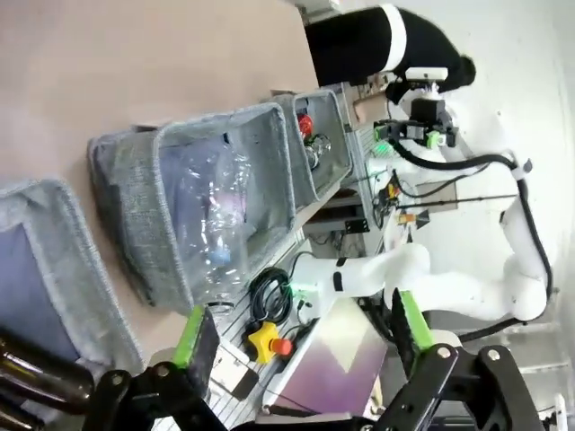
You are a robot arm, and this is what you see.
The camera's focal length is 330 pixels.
distance from camera to the basket near (340, 127)? Roughly is fine. Approximately 33 inches.
Depth check: is pixel (472, 28) in front of pixel (424, 362) from the camera's point of view? No.
How far from the camera would you say pixel (435, 240) is? Roughly is fine. Around 133 inches.
